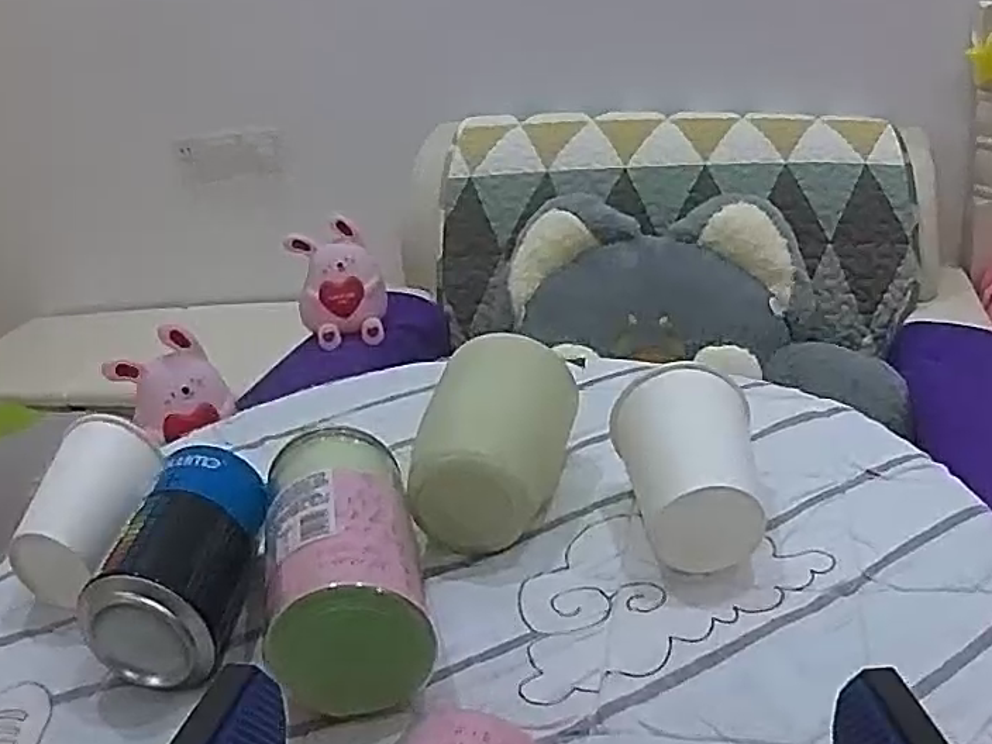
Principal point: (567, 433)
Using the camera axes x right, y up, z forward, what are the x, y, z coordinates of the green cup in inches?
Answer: (-1.1, 0.3, 16.0)
